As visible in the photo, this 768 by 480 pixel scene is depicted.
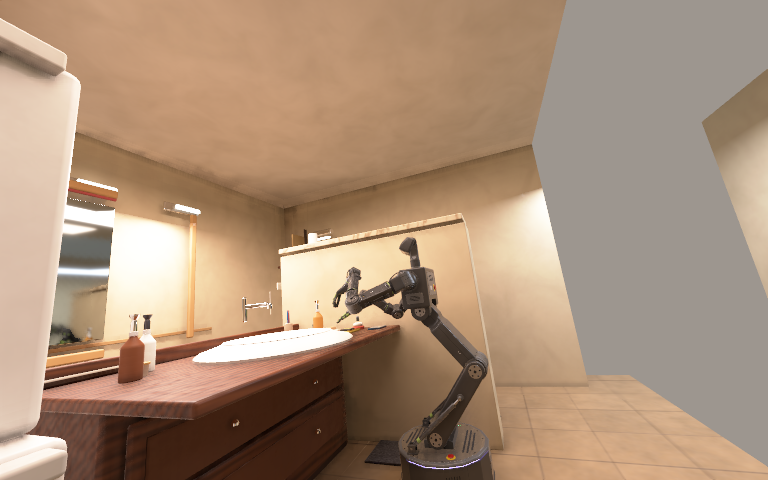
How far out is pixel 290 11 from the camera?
1.61m

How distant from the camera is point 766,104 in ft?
8.55

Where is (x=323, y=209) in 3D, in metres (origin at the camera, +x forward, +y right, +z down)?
(4.392, -0.926, -0.467)

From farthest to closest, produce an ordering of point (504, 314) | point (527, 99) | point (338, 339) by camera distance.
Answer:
1. point (504, 314)
2. point (527, 99)
3. point (338, 339)

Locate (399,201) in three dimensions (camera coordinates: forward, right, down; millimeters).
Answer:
(3953, 214, -531)

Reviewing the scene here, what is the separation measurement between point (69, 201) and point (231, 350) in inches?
79.67

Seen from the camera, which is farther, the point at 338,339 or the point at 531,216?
the point at 531,216

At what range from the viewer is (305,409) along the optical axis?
184.9 cm

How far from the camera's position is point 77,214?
7.274 ft

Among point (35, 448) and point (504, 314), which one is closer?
point (35, 448)

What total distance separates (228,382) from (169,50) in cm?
199.3

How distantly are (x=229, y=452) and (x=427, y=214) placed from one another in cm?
306.2

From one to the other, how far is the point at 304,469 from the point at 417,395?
881mm

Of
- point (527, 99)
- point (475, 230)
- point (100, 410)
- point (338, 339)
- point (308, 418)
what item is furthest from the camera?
point (475, 230)

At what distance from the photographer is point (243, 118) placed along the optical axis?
243.5 cm

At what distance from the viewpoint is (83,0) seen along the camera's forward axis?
1.44 m

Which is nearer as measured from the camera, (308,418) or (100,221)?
(308,418)

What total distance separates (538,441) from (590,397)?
103.5 cm

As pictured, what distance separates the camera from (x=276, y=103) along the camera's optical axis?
2.30m

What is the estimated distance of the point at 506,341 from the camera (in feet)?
10.55

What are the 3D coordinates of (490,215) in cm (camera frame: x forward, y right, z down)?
(348.7, 129.5, -29.8)

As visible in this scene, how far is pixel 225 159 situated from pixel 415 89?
209.2 cm

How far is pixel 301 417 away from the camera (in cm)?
178.4
